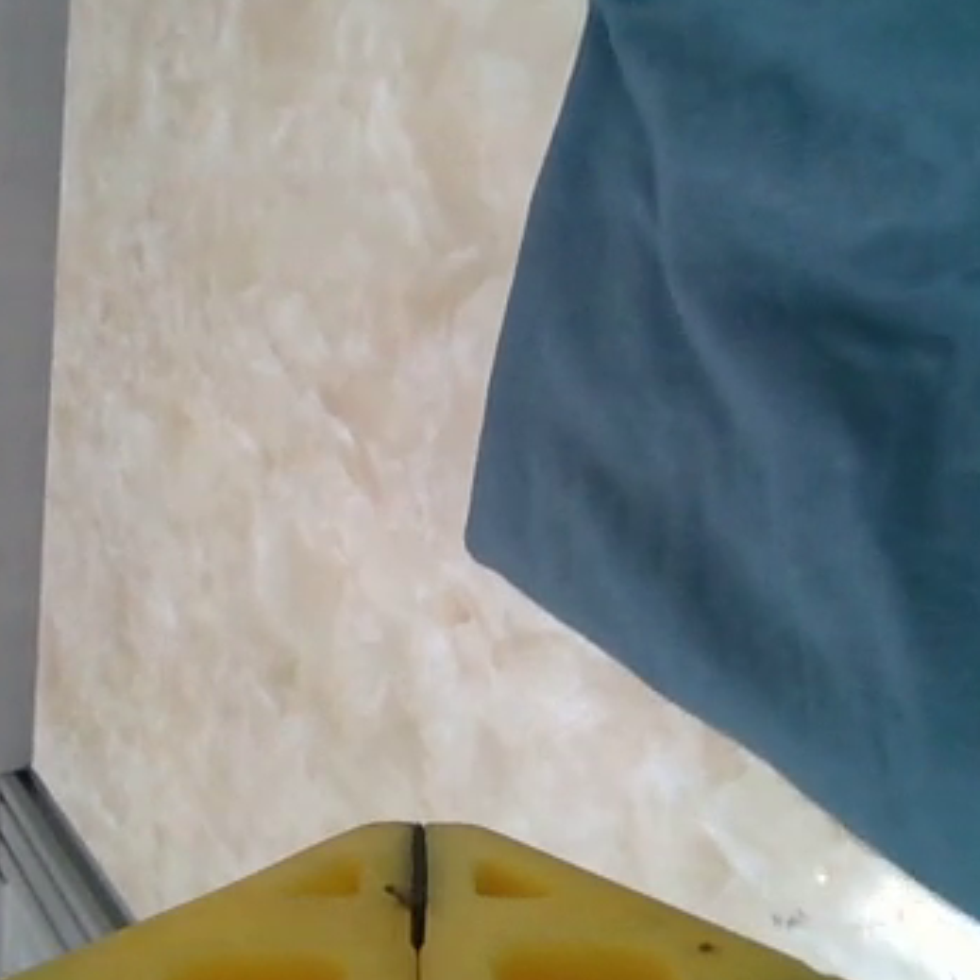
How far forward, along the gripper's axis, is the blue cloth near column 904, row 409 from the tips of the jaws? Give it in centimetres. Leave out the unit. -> 11.1
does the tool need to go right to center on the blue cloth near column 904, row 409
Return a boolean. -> true
